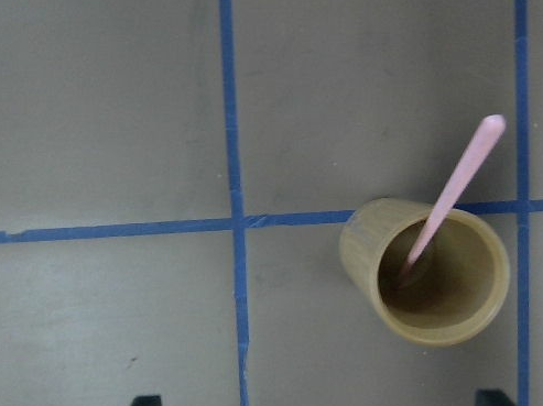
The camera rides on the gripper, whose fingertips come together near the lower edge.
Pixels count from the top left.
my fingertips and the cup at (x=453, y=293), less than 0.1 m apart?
Nope.
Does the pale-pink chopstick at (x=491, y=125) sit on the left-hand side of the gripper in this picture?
Nope.
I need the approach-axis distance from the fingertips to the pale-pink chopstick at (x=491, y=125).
59 mm.
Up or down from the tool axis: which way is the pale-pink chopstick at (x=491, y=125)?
Up.
